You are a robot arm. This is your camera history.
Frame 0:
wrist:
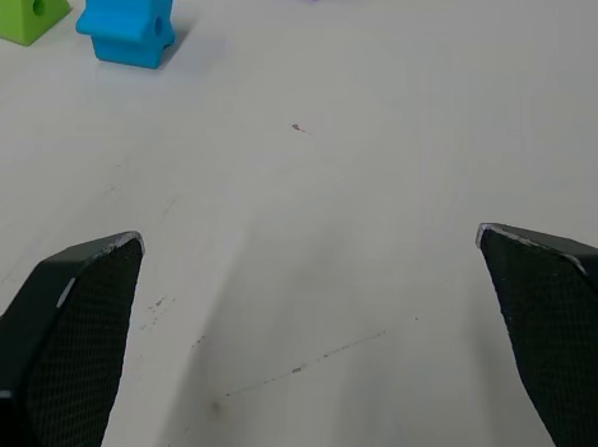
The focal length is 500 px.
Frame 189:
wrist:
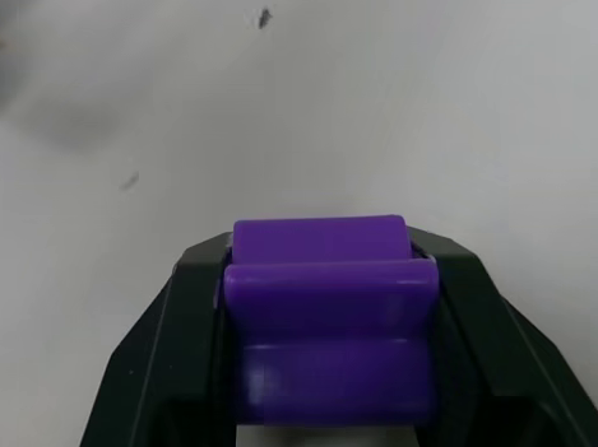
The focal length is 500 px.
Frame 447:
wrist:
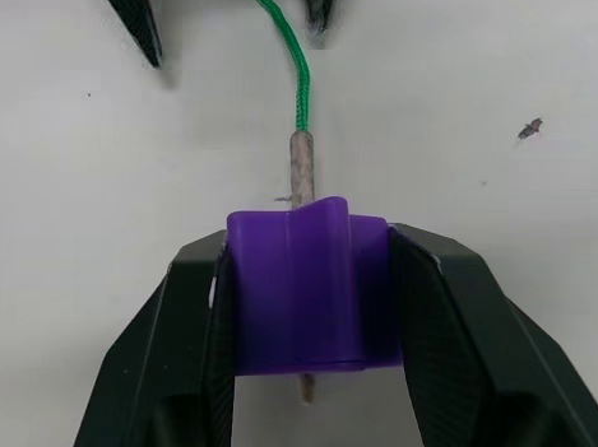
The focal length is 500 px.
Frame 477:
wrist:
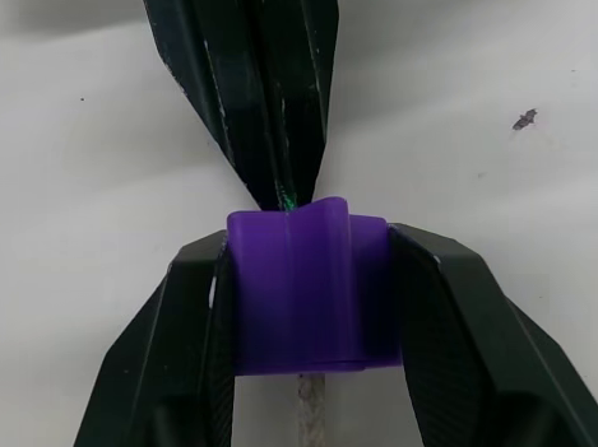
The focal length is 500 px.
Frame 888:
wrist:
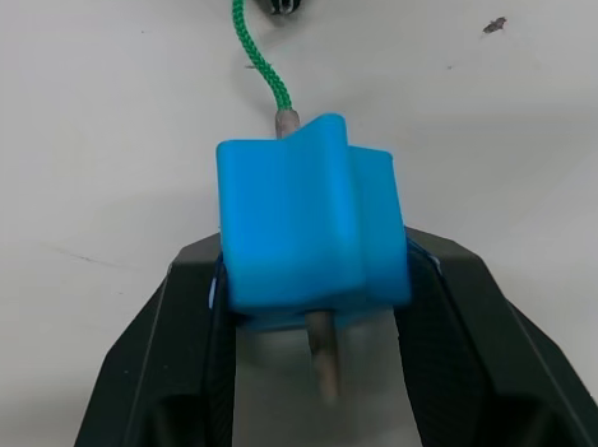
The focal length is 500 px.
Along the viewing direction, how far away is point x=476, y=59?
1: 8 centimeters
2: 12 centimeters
2: 12 centimeters
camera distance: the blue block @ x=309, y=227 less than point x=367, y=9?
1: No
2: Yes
2: Yes
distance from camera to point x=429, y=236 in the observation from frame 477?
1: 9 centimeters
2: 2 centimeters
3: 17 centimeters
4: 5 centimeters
1: 9 centimeters
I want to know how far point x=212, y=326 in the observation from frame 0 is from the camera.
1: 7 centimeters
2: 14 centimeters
2: 14 centimeters
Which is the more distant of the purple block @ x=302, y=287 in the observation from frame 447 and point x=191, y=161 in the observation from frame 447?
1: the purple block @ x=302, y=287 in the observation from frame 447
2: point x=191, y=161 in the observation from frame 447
2: point x=191, y=161 in the observation from frame 447
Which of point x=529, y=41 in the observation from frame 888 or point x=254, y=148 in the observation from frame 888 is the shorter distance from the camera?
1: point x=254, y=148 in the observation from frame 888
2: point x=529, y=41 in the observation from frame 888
1: point x=254, y=148 in the observation from frame 888
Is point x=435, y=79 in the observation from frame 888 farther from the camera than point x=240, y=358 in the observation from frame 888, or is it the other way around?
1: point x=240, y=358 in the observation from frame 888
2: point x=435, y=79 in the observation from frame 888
2: point x=435, y=79 in the observation from frame 888
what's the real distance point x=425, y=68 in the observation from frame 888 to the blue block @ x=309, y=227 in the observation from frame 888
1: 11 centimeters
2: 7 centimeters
2: 7 centimeters
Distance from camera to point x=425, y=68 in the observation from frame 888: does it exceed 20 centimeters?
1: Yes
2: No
2: No
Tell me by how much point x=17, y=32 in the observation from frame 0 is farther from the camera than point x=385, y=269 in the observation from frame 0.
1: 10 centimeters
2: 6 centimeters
2: 6 centimeters
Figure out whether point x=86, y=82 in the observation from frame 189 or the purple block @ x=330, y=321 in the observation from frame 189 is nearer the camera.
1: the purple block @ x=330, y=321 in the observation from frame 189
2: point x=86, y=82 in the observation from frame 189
1: the purple block @ x=330, y=321 in the observation from frame 189
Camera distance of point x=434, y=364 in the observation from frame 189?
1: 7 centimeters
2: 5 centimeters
1: 7 centimeters
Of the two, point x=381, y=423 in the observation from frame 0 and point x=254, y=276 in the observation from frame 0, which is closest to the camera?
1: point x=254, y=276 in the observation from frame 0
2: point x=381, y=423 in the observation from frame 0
2: point x=381, y=423 in the observation from frame 0
